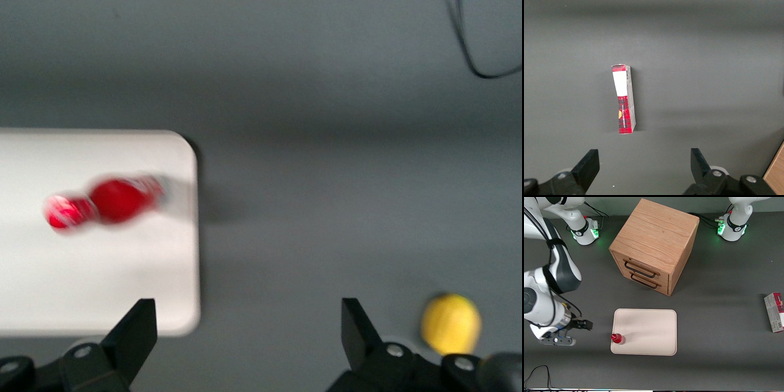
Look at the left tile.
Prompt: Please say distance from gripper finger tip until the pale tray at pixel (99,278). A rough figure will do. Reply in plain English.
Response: 342 millimeters from the fingertips.

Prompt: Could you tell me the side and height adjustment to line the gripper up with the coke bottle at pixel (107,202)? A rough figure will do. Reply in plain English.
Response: 132 millimeters to the left and 32 millimeters up, then it's aligned.

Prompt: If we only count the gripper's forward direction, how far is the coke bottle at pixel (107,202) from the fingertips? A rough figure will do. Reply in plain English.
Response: Approx. 130 millimeters.

